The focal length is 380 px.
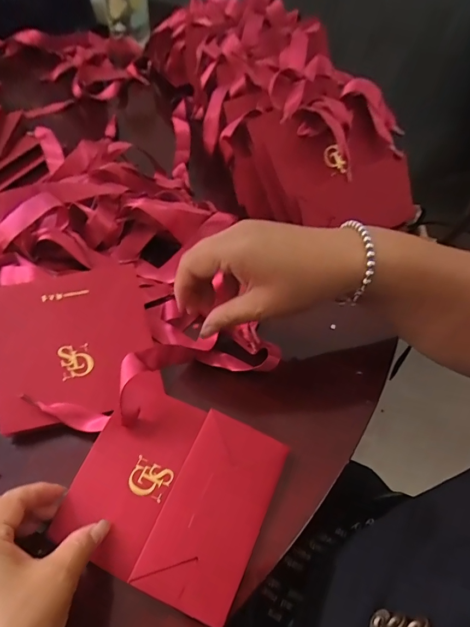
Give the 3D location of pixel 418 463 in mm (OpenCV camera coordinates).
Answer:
(608, 520, 1299)

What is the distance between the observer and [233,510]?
10.03 inches

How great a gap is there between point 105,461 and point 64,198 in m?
0.280

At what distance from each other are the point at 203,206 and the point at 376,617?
418mm

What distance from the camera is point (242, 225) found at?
305 millimetres

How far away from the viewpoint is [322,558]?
12.93 inches

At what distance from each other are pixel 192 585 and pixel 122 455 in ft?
0.346

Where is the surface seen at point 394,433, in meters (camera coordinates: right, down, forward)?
(0.530, 0.423, 1.319)

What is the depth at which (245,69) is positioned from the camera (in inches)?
20.57

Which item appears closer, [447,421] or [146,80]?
[146,80]

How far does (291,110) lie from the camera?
1.587 ft

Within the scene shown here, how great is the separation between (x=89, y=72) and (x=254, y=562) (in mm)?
761

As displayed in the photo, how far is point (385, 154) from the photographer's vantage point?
18.93 inches

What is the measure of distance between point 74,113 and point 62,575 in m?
0.700

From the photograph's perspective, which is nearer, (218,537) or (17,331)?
(218,537)

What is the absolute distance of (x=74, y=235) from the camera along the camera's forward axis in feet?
1.290

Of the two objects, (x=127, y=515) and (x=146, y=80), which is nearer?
(x=127, y=515)

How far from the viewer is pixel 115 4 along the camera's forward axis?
0.766 m

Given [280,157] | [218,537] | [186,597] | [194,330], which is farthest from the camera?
[280,157]

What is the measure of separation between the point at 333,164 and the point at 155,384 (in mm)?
318

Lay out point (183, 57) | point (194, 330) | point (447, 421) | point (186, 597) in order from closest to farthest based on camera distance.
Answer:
point (186, 597), point (194, 330), point (183, 57), point (447, 421)

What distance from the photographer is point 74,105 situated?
0.673 m

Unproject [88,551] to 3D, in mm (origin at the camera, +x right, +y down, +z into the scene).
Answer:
(-92, 150, 205)
